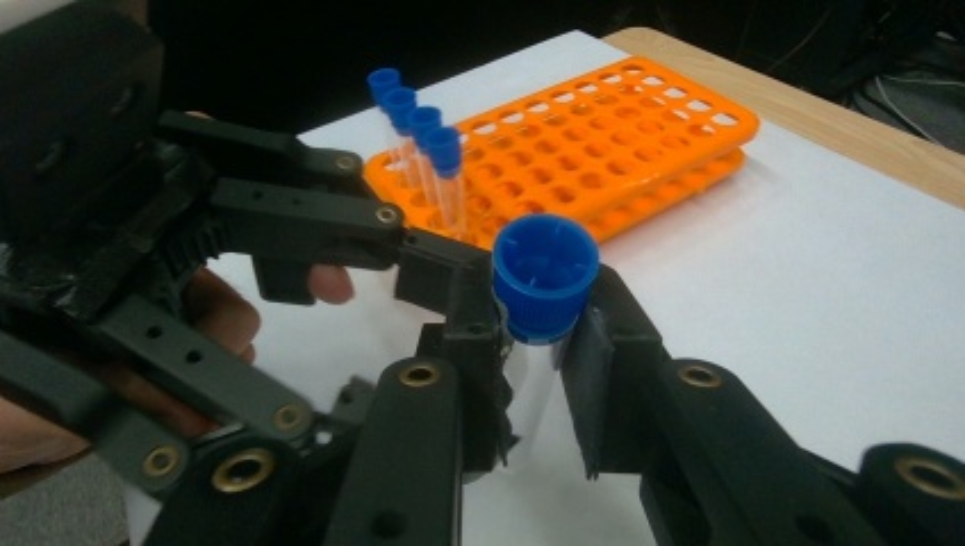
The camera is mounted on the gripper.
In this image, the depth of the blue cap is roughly 9 cm.
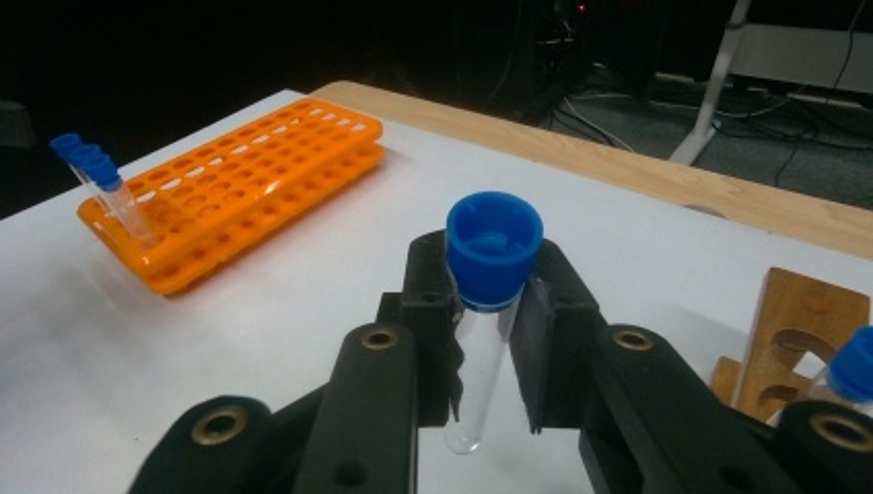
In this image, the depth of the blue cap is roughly 8 cm.
